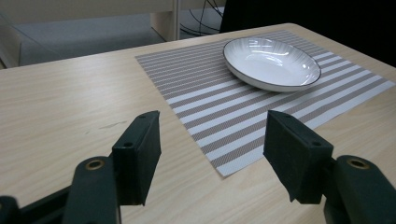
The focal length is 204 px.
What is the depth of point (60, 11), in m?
1.259
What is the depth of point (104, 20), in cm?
216.4
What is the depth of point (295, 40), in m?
0.544
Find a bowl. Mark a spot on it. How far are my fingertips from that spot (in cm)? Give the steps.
Where the fingertips would meet: at (215, 125), depth ≈ 11.4 cm
Bowl: at (271, 63), depth ≈ 42.7 cm
Ahead = object depth − fingertip depth = 42.7 − 11.4 = 31.3 cm
Right of the fingertips ≈ 14.5 cm
Down from the fingertips ≈ -11.0 cm
Distance = √(ahead² + right² + down²) = √(31.3² + 14.5² + (-11.0)²) = 36.2 cm
